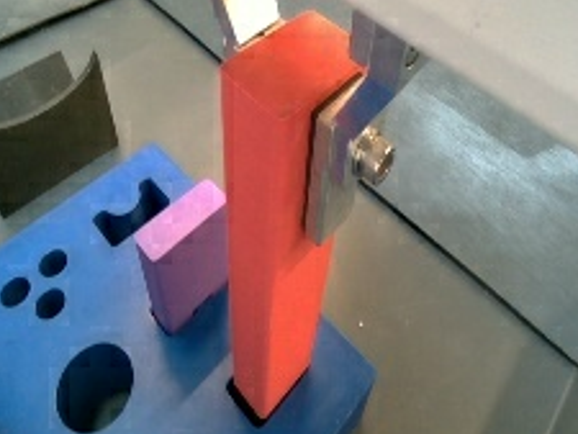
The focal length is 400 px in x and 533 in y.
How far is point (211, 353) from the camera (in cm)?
24.1
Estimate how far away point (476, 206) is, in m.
0.334
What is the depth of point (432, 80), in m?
0.357
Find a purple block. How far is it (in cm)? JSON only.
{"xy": [183, 250], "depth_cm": 22.2}
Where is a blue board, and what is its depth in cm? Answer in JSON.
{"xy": [60, 327], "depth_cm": 24.7}
